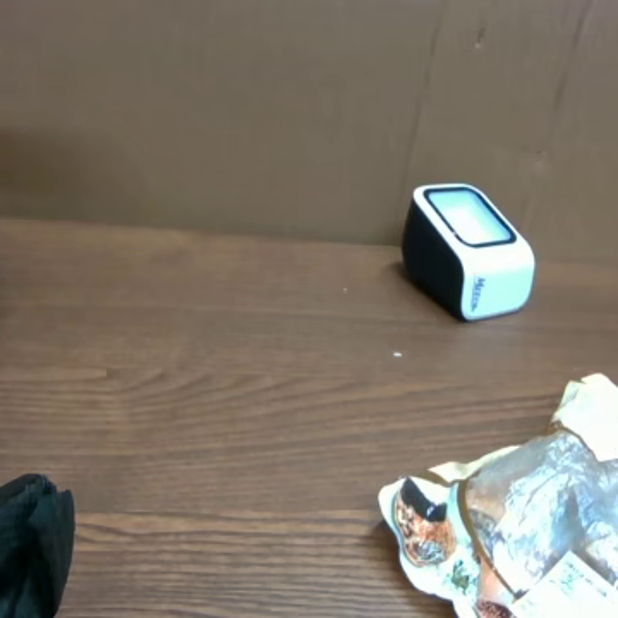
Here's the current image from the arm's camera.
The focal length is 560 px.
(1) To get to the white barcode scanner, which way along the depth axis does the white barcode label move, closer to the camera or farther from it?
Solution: Farther
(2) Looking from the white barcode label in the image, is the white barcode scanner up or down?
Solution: Up
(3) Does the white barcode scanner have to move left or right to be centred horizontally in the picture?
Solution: Left
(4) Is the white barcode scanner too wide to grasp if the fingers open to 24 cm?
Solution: No
